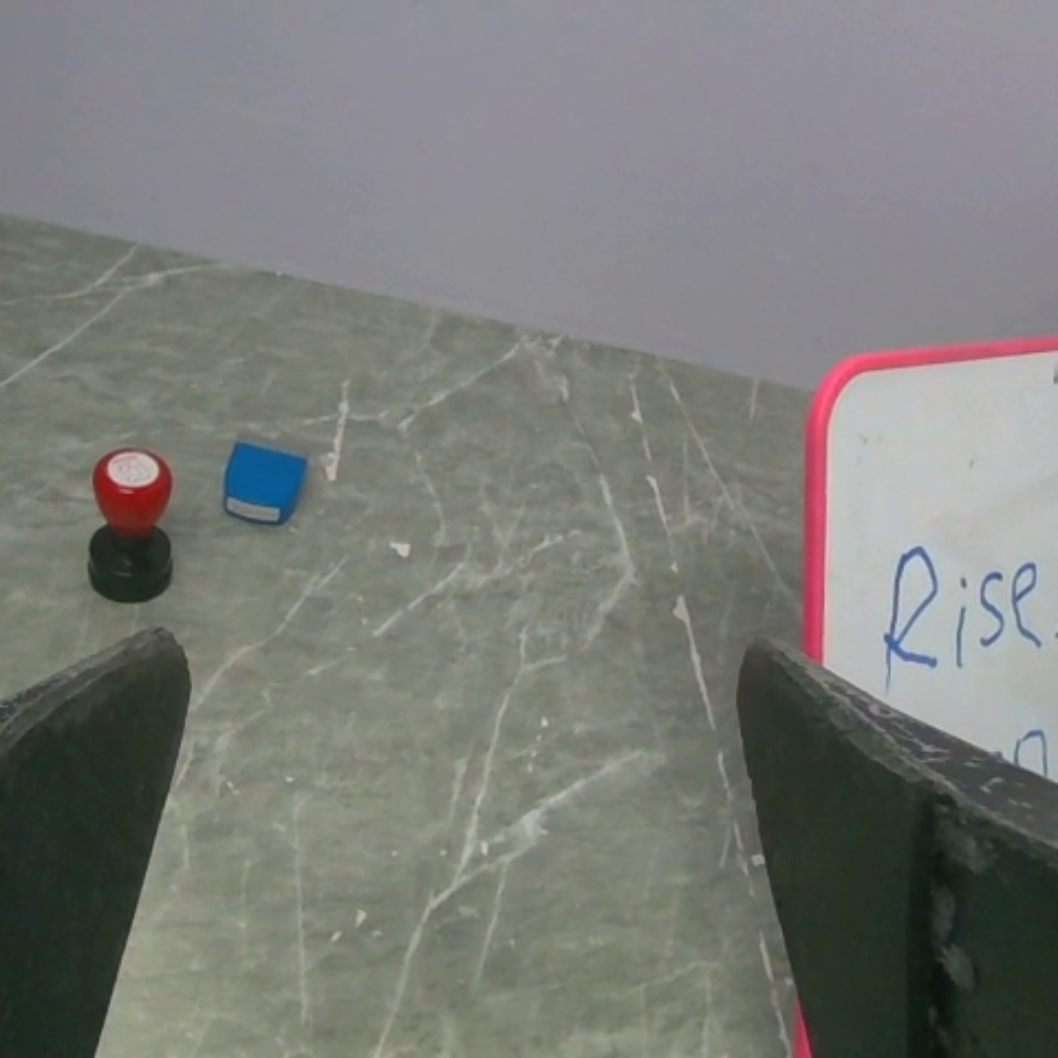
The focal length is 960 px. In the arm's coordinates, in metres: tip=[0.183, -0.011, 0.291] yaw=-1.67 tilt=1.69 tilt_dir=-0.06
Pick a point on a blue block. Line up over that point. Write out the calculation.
Blue block: at (265, 472)
Spot straight below the gripper: below the picture
Gap right in the picture ≈ -0.055 m
Gap up in the picture ≈ 0.321 m
Picture right, in the arm's axes = (cos(yaw), sin(yaw)) = (cos(-1.67), sin(-1.67)) = (-0.099, -0.995)
Picture up, in the arm's axes = (-sin(yaw), cos(yaw)) = (0.995, -0.099)
Move = gap right × picture right + gap up × picture up = -0.055 × (-0.099, -0.995) + 0.321 × (0.995, -0.099) = (0.325, 0.023) m
Goal = tip + move = (0.183, -0.011) + (0.325, 0.023) = (0.508, 0.012) m
Length of the move = √(0.325² + 0.023²) = 0.326 m
Already lined up (within 0.02 m)? 0.326 ≥ 0.02, so no
